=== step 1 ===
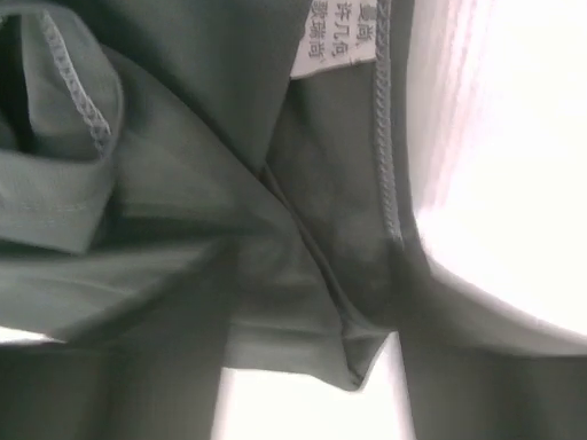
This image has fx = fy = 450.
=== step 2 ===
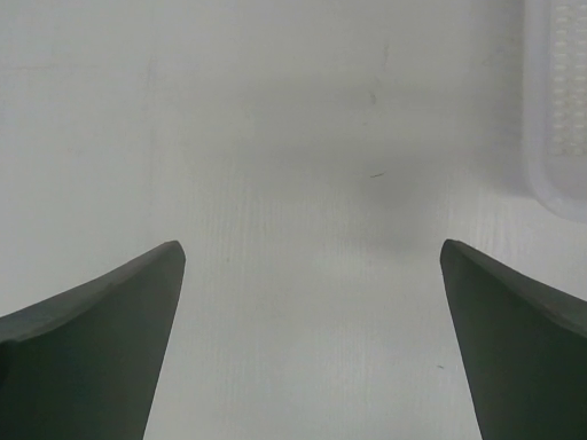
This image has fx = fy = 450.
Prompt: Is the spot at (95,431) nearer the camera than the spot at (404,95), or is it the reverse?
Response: The spot at (95,431)

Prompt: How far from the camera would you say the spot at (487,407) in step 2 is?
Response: 11.5 cm

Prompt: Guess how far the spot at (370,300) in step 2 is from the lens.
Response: 41.8 cm

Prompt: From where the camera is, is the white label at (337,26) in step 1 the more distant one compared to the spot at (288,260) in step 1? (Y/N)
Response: N

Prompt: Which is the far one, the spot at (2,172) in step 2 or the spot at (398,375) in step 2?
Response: The spot at (2,172) in step 2

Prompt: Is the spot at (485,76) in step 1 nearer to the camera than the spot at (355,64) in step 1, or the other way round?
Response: The spot at (355,64) in step 1

